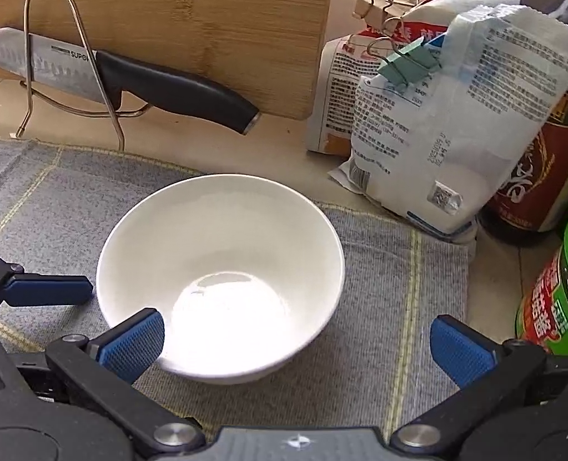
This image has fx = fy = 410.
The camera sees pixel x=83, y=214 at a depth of 27cm.
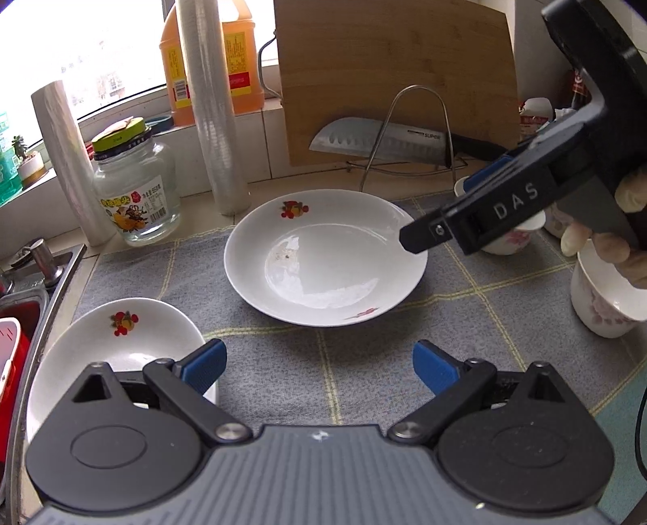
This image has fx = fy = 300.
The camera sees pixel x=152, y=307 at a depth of 22cm.
